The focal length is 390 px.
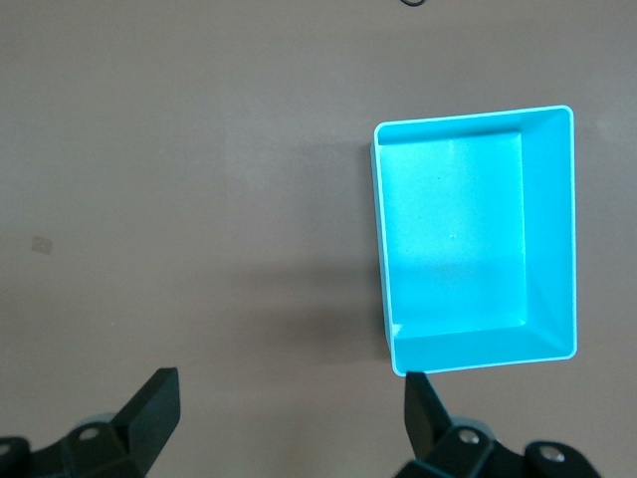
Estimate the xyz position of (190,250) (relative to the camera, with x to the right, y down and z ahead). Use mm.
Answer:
(-194, 15, 572)

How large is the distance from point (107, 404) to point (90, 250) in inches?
9.66

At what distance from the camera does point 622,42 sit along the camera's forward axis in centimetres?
54.5

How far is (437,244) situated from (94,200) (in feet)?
1.673

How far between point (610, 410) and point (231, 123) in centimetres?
74.2

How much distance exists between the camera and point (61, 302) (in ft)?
1.898

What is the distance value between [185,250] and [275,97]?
25.9 cm

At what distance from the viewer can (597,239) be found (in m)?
0.579

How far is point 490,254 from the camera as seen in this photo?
57.5 cm

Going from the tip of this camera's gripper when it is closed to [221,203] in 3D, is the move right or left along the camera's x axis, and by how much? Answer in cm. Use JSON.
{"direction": "left", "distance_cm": 13.5}

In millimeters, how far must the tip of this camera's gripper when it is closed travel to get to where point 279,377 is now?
464

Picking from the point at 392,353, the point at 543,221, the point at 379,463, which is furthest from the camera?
the point at 379,463

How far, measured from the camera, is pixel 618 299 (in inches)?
23.29

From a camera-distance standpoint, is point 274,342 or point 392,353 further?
point 274,342

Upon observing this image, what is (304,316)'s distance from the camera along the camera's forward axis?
23.11 inches

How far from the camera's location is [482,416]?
2.006 ft

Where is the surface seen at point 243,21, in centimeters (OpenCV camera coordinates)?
(-10.8, -30.6, 53.4)

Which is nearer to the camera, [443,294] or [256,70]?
[256,70]

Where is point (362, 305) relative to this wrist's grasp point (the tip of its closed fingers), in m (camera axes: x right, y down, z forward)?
(0.074, 0.038, 0.422)

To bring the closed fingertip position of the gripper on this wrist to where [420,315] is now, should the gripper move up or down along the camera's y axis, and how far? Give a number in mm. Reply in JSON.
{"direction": "down", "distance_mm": 54}

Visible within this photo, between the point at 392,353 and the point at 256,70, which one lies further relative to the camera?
the point at 256,70

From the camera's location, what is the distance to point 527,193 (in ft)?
1.831

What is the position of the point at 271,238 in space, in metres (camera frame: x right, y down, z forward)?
(-0.074, -0.003, 0.572)

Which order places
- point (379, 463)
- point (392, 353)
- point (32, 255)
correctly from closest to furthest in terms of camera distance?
point (392, 353) < point (32, 255) < point (379, 463)

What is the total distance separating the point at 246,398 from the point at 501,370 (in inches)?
15.86

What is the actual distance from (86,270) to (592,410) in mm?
823

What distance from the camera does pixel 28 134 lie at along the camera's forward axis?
0.548 m
